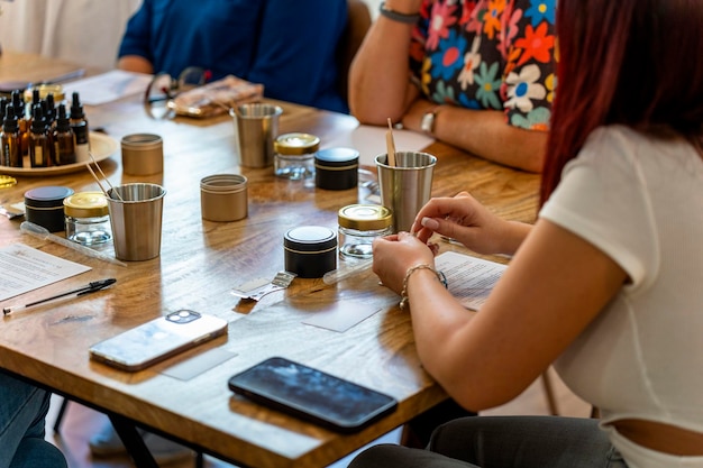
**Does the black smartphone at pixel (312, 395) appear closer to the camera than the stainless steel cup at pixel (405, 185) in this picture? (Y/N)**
Y.

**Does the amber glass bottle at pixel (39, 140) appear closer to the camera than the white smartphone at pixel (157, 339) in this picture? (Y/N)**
N.

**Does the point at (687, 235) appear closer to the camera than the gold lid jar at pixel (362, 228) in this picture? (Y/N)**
Y.

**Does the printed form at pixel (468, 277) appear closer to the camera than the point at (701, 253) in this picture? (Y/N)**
N.

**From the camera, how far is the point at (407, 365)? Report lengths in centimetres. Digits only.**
147.2

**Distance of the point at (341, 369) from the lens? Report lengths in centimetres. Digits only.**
145.6

